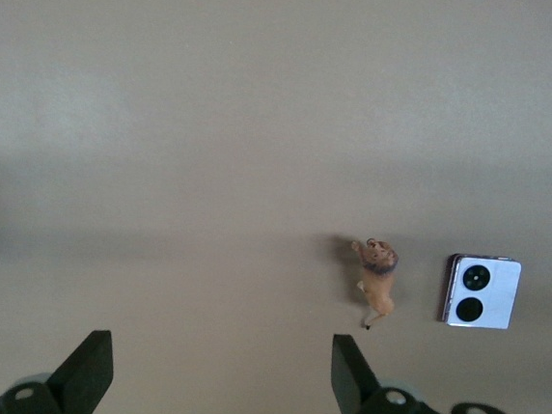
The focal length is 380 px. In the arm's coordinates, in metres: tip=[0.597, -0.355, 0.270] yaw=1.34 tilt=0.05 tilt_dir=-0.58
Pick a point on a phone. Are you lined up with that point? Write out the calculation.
Phone: pixel (482, 289)
Where the gripper would land: (241, 235)
Gap right in the image ~ 0.279 m
Gap up in the image ~ -0.067 m
Image right, in the arm's axes = (cos(yaw), sin(yaw)) = (cos(1.34), sin(1.34)) = (0.229, 0.973)
Image up, in the arm's axes = (-sin(yaw), cos(yaw)) = (-0.973, 0.229)
Move = gap right * image right + gap up * image up = 0.279 * (0.229, 0.973) + (-0.067) * (-0.973, 0.229) = (0.129, 0.256) m
Target = tip + move = (0.597, -0.355) + (0.129, 0.256) = (0.726, -0.099) m
Distance to move = sqrt(0.129**2 + 0.256**2) = 0.287 m
Lined up (within 0.02 m)? 0.287 >= 0.02, so no
